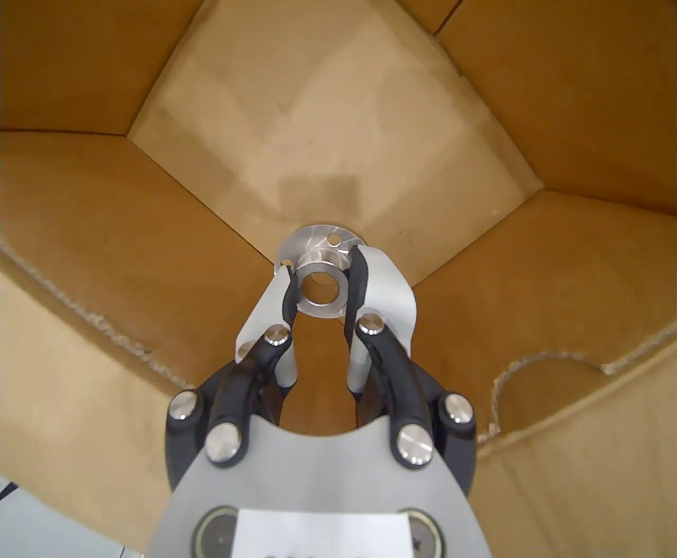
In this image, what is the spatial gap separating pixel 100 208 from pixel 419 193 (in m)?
0.23

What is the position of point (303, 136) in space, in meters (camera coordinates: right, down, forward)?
(-0.020, -0.111, 0.203)

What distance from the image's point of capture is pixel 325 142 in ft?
0.67

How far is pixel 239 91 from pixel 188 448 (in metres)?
0.23

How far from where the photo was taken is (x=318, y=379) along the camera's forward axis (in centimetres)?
18.6

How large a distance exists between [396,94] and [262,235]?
164mm

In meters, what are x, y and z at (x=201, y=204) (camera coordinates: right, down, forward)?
(-0.118, -0.063, 0.233)

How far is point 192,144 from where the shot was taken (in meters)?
0.21

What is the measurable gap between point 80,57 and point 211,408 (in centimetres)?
21.4

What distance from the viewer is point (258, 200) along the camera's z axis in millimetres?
229

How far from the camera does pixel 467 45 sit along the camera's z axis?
14.4 cm

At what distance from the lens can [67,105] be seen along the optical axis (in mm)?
150

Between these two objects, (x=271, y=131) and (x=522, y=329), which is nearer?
(x=522, y=329)

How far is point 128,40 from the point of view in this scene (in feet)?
0.49

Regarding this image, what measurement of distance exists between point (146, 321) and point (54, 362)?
39 millimetres

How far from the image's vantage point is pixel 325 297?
137 millimetres

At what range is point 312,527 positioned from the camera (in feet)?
0.15

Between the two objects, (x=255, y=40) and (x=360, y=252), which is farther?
(x=255, y=40)

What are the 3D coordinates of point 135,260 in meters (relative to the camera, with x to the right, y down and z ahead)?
(-0.111, -0.007, 0.143)

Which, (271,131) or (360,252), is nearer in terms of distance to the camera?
(360,252)

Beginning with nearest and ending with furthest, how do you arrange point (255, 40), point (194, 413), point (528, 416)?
point (194, 413) < point (528, 416) < point (255, 40)

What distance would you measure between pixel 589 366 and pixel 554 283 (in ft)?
0.17

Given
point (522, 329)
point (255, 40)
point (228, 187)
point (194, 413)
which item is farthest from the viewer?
point (228, 187)
